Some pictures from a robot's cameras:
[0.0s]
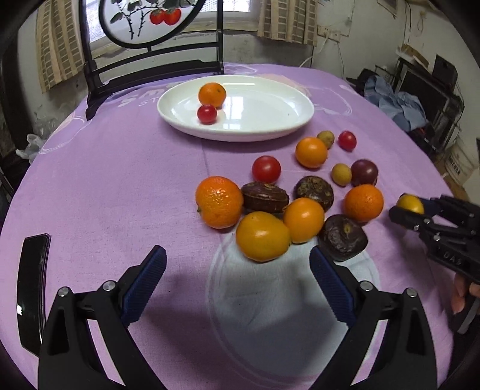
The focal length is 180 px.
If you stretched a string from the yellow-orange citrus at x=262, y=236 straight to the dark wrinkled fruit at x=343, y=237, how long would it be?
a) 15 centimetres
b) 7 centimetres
b)
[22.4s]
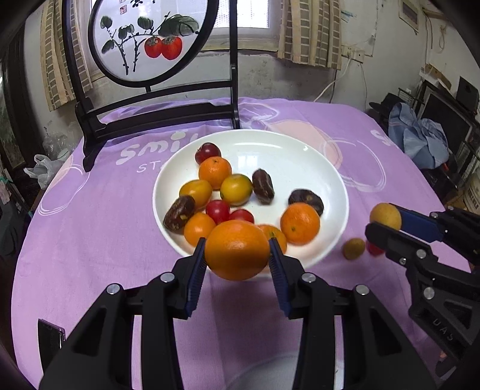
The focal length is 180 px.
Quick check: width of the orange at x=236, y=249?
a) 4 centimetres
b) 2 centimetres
a)
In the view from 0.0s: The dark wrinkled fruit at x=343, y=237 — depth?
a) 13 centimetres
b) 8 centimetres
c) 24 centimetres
a)
